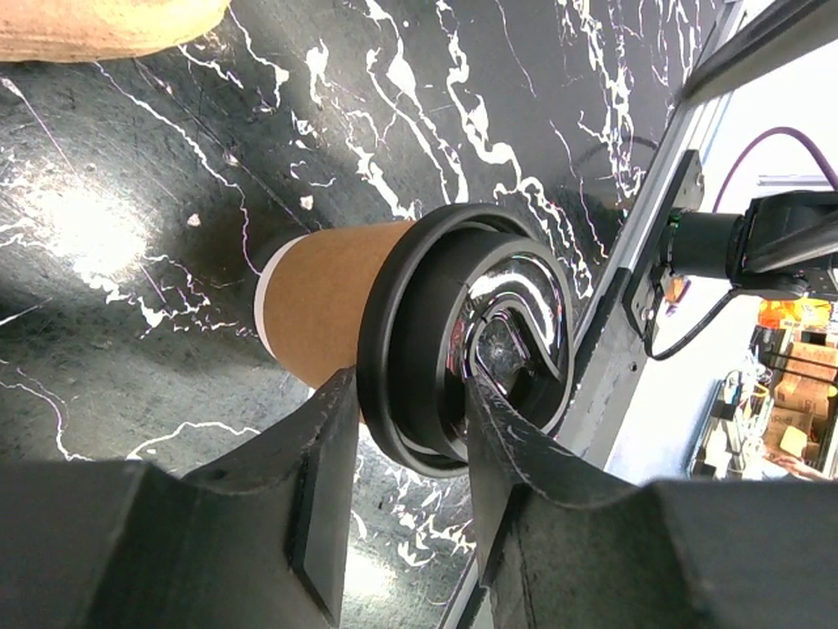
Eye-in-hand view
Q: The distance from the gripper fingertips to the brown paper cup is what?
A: The gap is 2.0 inches.
